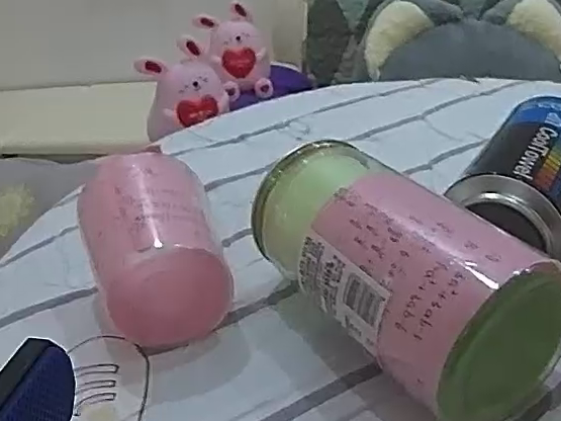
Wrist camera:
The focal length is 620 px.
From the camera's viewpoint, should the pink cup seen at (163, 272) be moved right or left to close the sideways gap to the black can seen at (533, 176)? Right
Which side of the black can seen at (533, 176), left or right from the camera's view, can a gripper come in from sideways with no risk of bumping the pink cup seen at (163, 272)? Right
